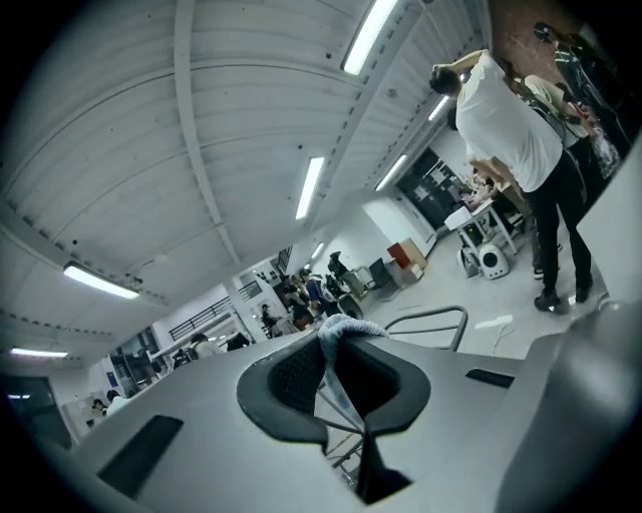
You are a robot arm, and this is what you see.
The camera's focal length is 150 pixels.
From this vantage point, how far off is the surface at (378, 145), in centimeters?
273.9
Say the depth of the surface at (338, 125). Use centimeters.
177.8
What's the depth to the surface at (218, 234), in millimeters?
2157
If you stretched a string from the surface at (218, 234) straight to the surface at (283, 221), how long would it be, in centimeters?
137.4
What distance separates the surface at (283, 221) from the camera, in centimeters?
317.4
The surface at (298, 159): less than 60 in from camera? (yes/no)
no
